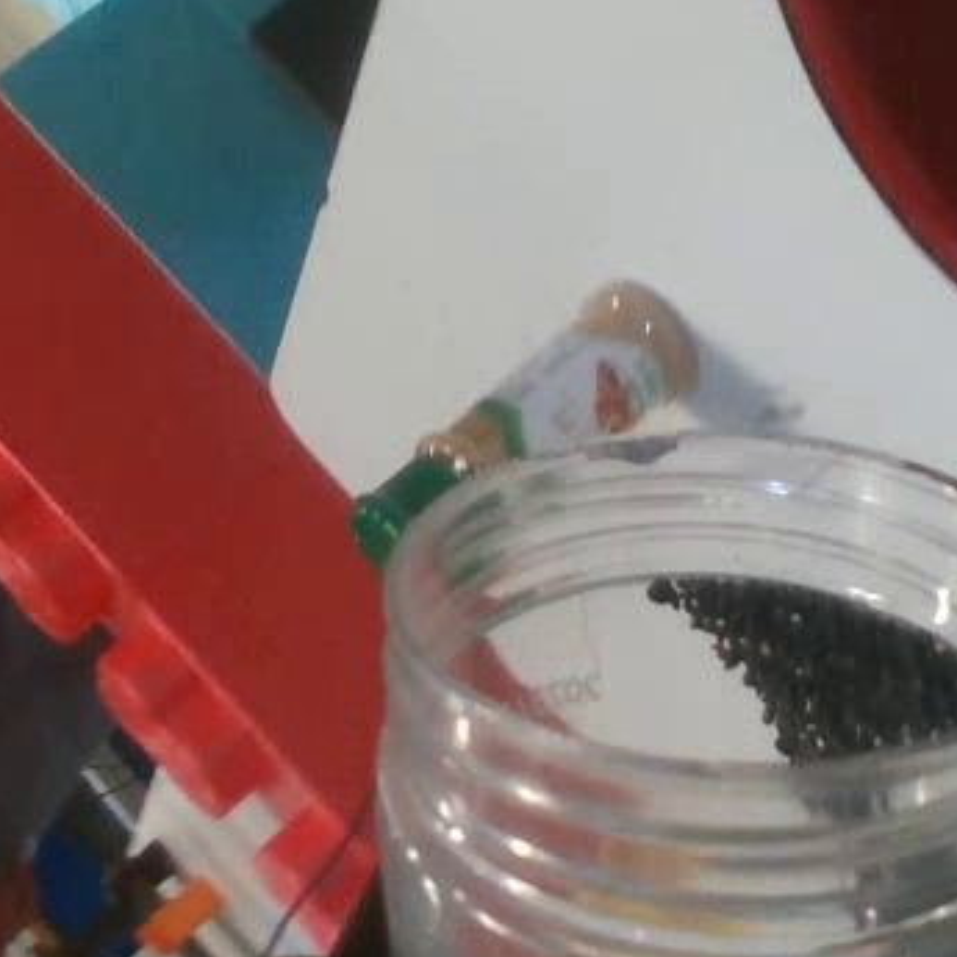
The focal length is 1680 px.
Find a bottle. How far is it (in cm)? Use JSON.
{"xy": [625, 361], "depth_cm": 44.4}
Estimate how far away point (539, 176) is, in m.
0.456
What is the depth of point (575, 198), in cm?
44.9
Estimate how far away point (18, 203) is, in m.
1.012
